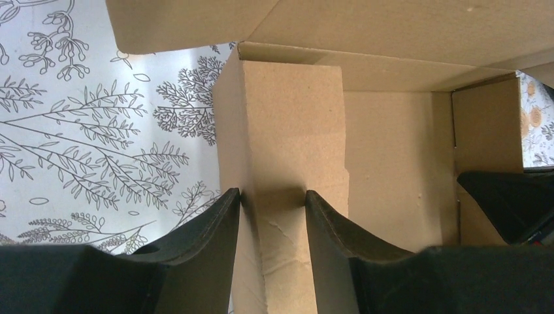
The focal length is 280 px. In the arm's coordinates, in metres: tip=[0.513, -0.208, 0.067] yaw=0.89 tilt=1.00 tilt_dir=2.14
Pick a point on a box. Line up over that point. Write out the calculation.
Box: pixel (366, 89)
Where the gripper would land: (274, 195)
Error right in the picture ≈ 0.108 m
Error up in the picture ≈ 0.084 m
Picture right, in the arm's axes = (cos(yaw), sin(yaw)) = (cos(0.89), sin(0.89)) = (0.629, 0.777)
Picture up, in the arm's axes = (-sin(yaw), cos(yaw)) = (-0.777, 0.629)
Move = error right · picture right + error up · picture up = 0.108 · (0.629, 0.777) + 0.084 · (-0.777, 0.629) = (0.003, 0.137) m
Goal = tip + move = (0.513, -0.208) + (0.003, 0.137) = (0.516, -0.071) m
Length of the move = √(0.003² + 0.137²) = 0.137 m
Lined up before moving (within 0.02 m)? 0.137 ≥ 0.02, so no
